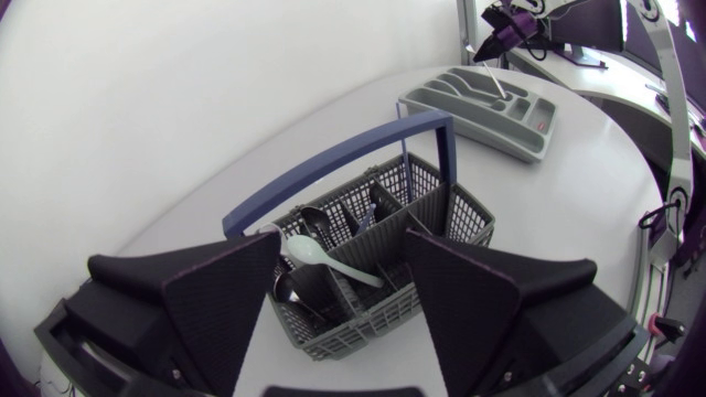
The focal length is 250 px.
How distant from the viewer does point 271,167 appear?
1.897ft

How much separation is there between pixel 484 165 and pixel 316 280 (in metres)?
0.368

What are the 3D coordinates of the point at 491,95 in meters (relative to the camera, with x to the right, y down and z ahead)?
(0.401, -0.229, 0.562)

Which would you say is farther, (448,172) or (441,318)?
(448,172)

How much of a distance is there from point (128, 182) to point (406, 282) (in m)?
0.665

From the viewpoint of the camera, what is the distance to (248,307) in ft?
0.241

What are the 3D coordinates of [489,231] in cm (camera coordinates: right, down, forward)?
(14.1, 4.9, 20.8)

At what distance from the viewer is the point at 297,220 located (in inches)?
11.18

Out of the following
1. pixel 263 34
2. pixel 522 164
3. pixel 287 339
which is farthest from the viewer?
pixel 263 34

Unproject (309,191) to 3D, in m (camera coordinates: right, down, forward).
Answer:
(-0.065, 0.022, 0.486)

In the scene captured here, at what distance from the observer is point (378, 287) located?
279mm

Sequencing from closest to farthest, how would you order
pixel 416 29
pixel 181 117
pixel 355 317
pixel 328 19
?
pixel 355 317, pixel 181 117, pixel 328 19, pixel 416 29

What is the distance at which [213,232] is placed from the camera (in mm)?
462

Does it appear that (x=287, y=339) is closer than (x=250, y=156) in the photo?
Yes

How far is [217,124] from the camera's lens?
0.585 m

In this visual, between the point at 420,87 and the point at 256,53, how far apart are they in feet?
1.432

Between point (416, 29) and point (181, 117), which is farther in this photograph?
point (416, 29)

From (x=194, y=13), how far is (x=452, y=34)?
3.862 feet

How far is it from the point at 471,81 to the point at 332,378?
785mm

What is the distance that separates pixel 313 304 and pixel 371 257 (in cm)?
9.4

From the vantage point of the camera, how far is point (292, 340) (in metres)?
0.173

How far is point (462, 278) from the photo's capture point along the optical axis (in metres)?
0.061

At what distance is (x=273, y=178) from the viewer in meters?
0.543
